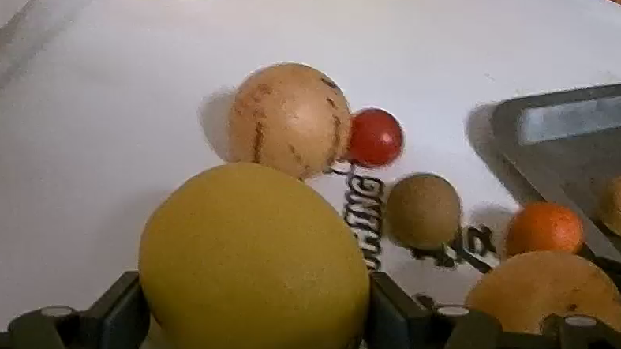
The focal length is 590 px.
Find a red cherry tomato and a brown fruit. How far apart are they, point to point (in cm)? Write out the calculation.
Red cherry tomato: pixel (373, 133), depth ≈ 23.0 cm
Brown fruit: pixel (526, 289), depth ≈ 14.0 cm
Offset across the image ≈ 4.9 cm
Depth offset = 23.0 - 14.0 = 9.0 cm
Total distance = √(offset across the image² + depth offset²) = √(4.9² + 9.0²) = 10.2 cm
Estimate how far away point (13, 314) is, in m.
0.159
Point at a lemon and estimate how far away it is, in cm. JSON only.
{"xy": [250, 272], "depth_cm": 12.3}
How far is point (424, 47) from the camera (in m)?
0.340
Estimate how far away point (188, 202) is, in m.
0.137
